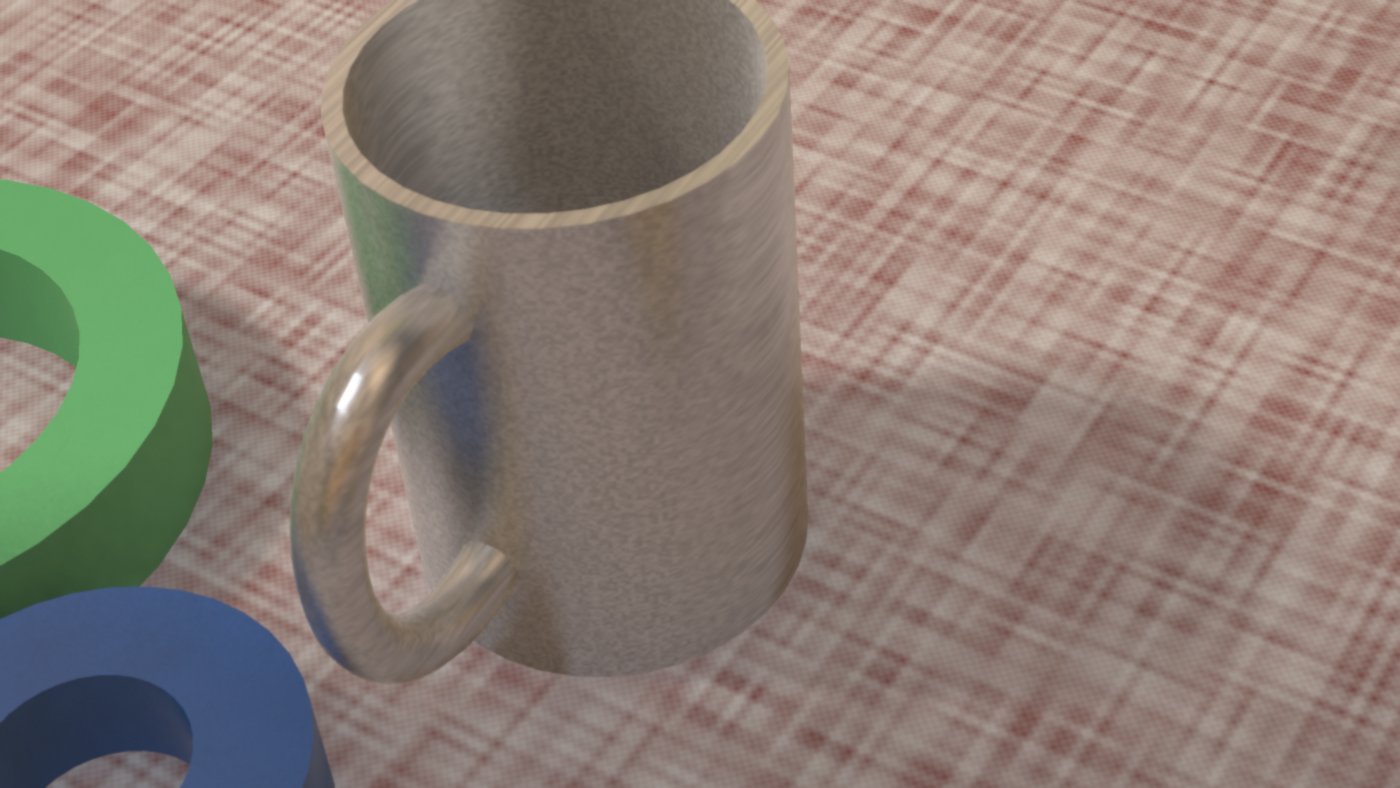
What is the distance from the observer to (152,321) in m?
0.384

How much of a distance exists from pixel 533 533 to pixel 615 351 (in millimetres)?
39

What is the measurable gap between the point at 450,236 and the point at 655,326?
0.031 metres

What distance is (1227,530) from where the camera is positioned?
36.7 centimetres

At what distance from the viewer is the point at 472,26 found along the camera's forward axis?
0.337 metres

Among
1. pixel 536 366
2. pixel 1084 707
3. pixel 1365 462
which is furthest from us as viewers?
pixel 1365 462

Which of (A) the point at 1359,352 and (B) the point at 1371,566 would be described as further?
(A) the point at 1359,352

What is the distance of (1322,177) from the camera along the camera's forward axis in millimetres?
430

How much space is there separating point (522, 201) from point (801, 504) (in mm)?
67

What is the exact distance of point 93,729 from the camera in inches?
13.51

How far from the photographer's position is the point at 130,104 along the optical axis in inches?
18.56

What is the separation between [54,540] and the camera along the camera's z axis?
35.1cm

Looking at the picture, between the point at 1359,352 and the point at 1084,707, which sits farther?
the point at 1359,352

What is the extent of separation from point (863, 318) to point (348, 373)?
0.142m

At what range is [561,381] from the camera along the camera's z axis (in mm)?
308

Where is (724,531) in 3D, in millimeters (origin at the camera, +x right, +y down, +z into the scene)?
(4, 21, 339)

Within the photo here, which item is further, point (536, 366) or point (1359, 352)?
point (1359, 352)

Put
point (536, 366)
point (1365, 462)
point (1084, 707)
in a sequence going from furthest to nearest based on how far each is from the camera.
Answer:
1. point (1365, 462)
2. point (1084, 707)
3. point (536, 366)

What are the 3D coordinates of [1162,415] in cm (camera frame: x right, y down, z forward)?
(8.0, 0.4, 38.7)

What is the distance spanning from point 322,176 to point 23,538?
12.4cm

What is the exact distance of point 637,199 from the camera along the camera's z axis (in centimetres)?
29.1

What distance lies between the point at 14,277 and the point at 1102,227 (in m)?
0.202

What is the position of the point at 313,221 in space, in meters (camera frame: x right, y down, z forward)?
(-0.076, -0.034, 0.439)
